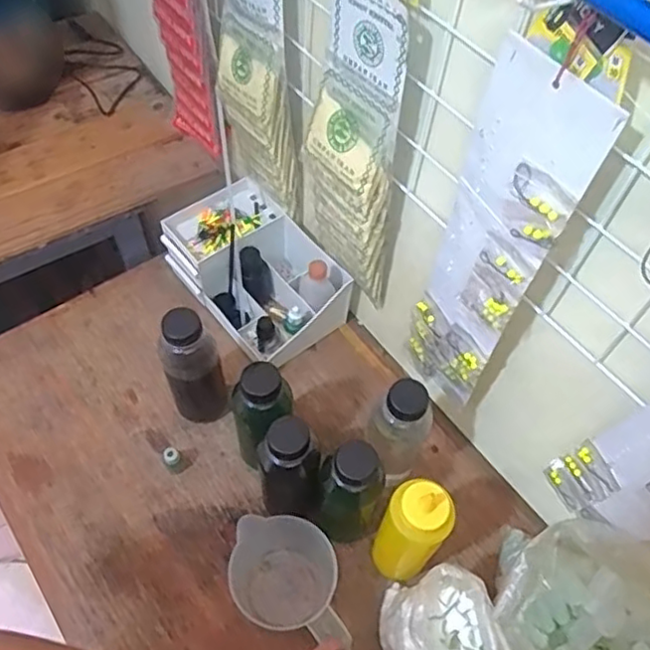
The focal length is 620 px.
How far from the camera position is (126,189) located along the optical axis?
863 millimetres

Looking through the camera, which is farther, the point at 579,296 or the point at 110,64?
the point at 110,64

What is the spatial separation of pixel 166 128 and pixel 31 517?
0.570 metres

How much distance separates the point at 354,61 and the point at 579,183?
0.773 feet

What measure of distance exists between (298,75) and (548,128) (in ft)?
1.122

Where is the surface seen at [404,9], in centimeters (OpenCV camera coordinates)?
(6.0, -23.8, 47.1)

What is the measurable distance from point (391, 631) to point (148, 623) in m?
0.258

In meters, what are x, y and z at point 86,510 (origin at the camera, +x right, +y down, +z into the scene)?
(-0.272, 0.212, 0.712)

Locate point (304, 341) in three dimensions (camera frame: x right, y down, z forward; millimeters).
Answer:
(-27, 22, 830)

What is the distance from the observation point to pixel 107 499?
2.364 ft

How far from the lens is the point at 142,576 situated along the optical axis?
682 mm

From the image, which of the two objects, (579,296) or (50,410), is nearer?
(579,296)

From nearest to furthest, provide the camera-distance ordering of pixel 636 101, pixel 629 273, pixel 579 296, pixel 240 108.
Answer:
pixel 636 101 < pixel 629 273 < pixel 579 296 < pixel 240 108

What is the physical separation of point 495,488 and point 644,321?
1.145 feet

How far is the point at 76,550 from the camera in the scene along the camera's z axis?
690 mm

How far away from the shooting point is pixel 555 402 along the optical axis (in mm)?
698

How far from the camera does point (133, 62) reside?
0.997 meters

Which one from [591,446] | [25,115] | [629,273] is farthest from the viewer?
[25,115]

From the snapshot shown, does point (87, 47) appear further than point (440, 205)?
Yes

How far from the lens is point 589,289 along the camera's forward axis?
19.40 inches

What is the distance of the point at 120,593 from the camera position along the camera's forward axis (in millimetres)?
673

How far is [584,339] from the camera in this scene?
525 mm

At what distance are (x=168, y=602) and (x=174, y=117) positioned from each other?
0.665m
